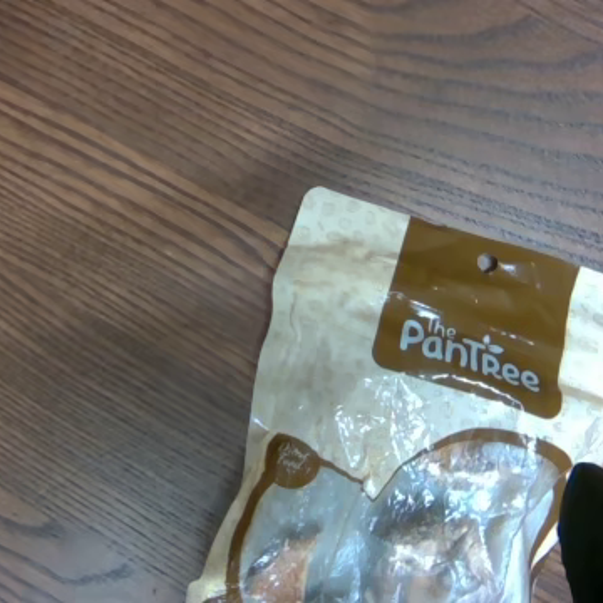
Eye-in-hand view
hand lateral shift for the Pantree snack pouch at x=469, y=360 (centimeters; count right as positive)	+8
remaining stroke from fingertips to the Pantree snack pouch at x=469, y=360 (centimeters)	10
